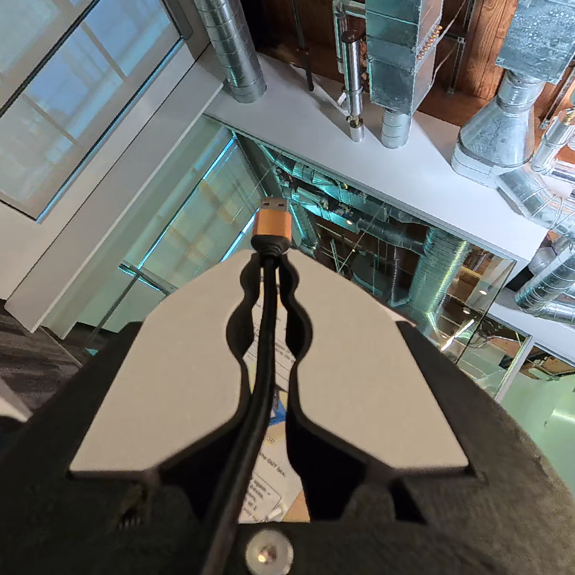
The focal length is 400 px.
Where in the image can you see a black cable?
[262, 394]

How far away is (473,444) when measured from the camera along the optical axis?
0.070 m

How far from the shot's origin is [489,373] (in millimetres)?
4759

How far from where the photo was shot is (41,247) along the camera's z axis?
10.925 ft

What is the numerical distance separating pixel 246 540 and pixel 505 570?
0.106 feet

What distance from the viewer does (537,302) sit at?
3165 millimetres

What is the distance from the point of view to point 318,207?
491.7cm

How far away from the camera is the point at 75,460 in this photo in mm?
65

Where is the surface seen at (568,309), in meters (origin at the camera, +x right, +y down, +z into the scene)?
(2.208, 0.167, 3.265)

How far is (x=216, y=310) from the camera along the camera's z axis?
0.099 m

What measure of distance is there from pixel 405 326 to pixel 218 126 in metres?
4.056

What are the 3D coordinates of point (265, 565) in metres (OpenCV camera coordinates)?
(-0.003, 0.036, 0.053)

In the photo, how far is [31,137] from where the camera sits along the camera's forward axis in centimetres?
286.2
